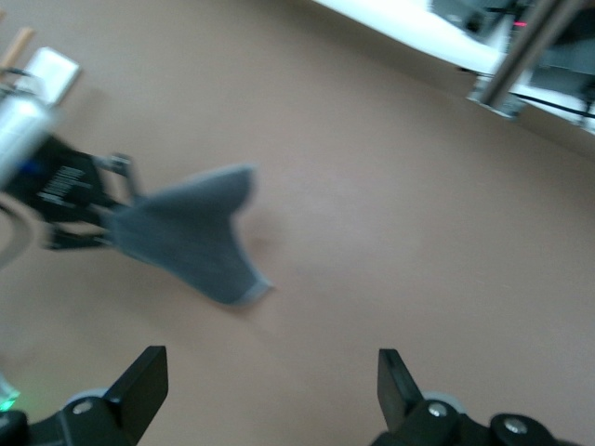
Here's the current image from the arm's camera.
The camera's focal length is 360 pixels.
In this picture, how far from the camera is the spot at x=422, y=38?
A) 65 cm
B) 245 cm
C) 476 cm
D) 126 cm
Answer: A)
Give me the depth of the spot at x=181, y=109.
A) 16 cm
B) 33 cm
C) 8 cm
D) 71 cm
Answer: D)
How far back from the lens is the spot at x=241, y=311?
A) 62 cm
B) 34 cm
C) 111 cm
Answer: A)
